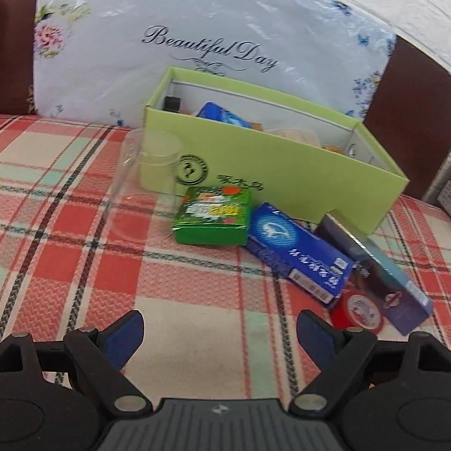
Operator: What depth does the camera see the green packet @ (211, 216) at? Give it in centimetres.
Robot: 24.9
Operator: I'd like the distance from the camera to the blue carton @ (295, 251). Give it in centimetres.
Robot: 26.0
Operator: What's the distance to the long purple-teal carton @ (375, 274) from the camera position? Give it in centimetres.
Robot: 25.9
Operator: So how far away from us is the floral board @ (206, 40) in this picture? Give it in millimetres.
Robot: 320
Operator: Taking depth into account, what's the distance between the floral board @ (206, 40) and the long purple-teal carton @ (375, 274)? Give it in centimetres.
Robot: 32.9
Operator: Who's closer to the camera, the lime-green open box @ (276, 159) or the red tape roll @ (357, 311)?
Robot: red tape roll
